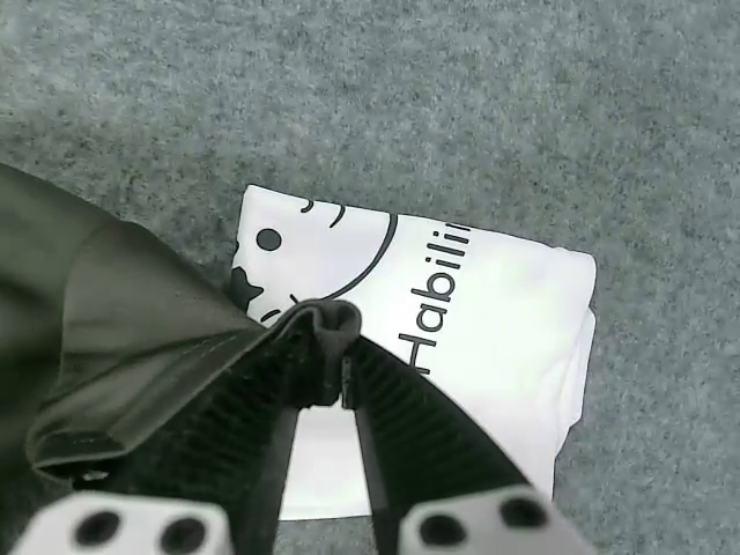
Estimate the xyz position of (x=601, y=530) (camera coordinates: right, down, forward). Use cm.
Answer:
(12.7, 13.8, 28.2)

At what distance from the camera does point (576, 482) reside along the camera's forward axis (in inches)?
10.89

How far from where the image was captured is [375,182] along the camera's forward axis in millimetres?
246

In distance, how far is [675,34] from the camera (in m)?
0.264

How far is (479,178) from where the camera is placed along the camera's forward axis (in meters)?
0.255

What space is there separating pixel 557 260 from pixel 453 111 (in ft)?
0.279

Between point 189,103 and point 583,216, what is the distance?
195 millimetres

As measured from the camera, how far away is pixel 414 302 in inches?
9.25

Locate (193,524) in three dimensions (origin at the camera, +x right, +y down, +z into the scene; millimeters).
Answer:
(-24, 35, 74)

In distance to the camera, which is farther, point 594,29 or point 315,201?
point 594,29

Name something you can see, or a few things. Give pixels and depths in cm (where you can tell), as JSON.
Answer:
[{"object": "olive shirt", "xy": [117, 325]}, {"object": "folded white shirt", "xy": [486, 335], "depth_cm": 23.9}]

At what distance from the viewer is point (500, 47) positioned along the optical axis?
25.1cm

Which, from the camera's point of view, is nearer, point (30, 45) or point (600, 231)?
point (30, 45)

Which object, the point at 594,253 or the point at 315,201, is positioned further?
the point at 594,253

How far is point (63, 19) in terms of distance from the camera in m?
0.220

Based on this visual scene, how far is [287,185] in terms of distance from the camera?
239 mm

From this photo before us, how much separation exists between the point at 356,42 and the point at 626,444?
0.804 ft

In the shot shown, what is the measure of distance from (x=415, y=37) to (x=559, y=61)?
0.072 meters
